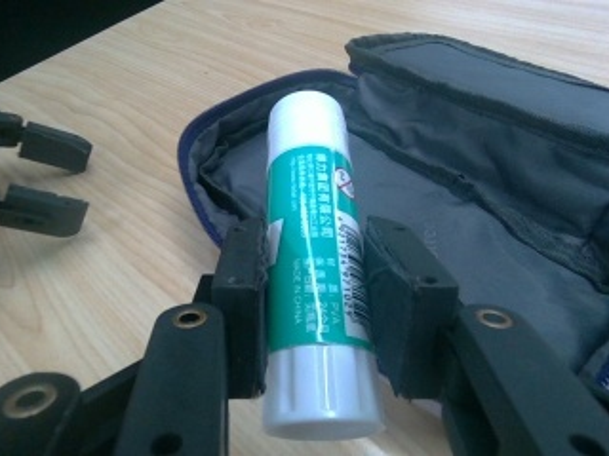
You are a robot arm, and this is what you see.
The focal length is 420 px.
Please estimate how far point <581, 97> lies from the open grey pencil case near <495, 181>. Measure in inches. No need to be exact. 3
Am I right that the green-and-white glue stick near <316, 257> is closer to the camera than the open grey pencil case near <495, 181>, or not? Yes.
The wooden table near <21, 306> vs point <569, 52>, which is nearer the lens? wooden table near <21, 306>
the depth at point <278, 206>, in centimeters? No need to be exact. 10
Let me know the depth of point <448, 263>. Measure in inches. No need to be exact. 7
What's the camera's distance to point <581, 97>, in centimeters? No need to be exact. 22
